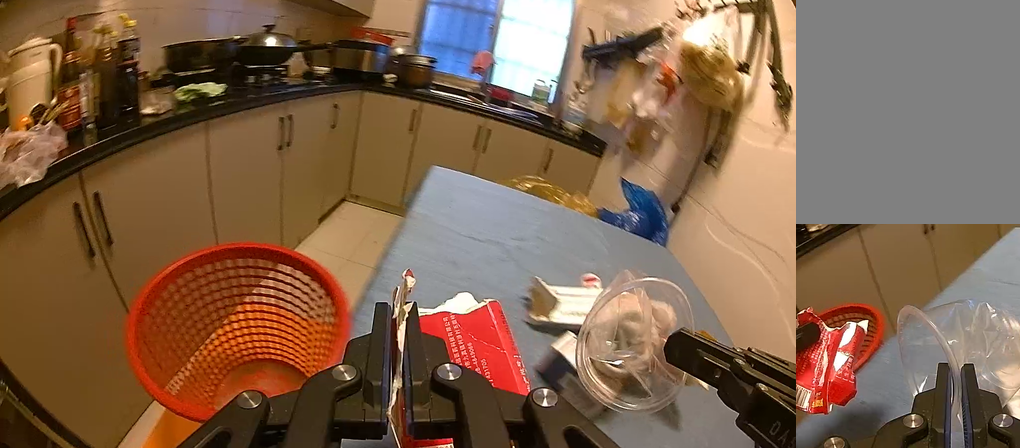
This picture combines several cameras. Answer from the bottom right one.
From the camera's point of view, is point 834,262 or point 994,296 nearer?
point 994,296

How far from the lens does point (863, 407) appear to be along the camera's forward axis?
11.19 inches

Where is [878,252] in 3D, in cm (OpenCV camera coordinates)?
(-13.4, -34.7, 103.1)

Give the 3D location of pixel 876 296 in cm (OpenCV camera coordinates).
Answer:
(-14.1, -17.0, 110.3)

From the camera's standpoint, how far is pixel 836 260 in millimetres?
906

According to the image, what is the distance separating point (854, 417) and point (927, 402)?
206mm

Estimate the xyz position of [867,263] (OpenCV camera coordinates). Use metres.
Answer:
(-0.174, -0.294, 1.011)

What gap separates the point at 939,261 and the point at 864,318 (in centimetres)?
98.6

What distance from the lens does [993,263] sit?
0.454 metres

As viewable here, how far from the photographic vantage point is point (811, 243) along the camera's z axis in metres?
0.801

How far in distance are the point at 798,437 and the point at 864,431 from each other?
0.090 m

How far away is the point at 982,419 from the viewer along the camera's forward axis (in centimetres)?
8.0

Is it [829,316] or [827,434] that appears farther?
[829,316]

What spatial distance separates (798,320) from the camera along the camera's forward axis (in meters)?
0.216

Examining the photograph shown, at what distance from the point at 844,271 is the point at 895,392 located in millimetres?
764

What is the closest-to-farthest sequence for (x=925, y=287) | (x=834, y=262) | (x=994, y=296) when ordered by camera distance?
1. (x=994, y=296)
2. (x=834, y=262)
3. (x=925, y=287)

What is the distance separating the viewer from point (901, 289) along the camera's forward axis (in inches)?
47.22

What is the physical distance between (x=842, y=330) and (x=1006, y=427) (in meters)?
0.163

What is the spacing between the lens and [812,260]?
83.4cm

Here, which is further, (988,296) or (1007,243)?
(1007,243)

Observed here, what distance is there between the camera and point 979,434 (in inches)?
2.96

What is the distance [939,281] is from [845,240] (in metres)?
0.648

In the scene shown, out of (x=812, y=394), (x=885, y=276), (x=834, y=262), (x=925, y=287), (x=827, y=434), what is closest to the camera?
(x=812, y=394)
